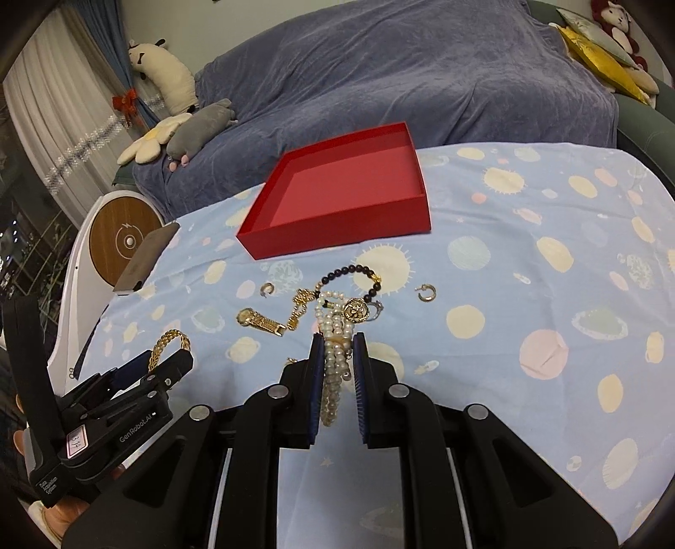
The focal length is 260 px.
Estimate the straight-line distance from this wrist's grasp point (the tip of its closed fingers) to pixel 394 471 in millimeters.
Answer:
116

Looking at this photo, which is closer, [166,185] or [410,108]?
[410,108]

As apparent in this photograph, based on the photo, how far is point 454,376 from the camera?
0.583ft

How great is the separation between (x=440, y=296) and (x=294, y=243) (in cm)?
18.3

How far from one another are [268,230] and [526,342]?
296 mm

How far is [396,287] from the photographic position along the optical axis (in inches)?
9.83

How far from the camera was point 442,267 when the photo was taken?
0.807ft

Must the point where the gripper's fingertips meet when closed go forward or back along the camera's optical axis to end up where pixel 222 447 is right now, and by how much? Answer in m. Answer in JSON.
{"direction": "back", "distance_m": 0.071}

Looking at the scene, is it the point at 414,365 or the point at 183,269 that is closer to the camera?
the point at 414,365

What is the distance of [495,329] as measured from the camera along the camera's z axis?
188 millimetres

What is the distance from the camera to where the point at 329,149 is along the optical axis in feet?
1.46

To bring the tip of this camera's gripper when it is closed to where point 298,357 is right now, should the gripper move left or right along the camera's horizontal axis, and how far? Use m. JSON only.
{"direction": "left", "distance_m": 0.039}

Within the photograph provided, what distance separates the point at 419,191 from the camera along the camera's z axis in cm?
32.4

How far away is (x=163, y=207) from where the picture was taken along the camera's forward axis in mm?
1088

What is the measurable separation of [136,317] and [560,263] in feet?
2.13

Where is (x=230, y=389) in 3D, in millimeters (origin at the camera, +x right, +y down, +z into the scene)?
(-111, 119, 234)

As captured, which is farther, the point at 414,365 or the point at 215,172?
the point at 215,172

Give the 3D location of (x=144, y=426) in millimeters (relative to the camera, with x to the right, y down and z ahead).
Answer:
(-106, 83, 94)

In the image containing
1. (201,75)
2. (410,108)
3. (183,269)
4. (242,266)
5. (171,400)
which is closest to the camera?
(171,400)

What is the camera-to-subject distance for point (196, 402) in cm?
23.3

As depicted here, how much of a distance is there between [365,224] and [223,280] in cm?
21.7

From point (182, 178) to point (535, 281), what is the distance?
1299 mm

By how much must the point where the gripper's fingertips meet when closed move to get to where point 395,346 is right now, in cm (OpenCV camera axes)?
(4.8, 2.5, 8.3)

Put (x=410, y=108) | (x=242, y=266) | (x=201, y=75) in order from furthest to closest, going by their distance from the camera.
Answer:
(x=201, y=75) > (x=410, y=108) > (x=242, y=266)

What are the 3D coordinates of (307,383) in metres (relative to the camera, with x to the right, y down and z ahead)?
(-0.011, 0.038, 0.084)

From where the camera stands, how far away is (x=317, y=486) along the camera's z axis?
152 mm

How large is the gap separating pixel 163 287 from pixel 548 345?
0.56 metres
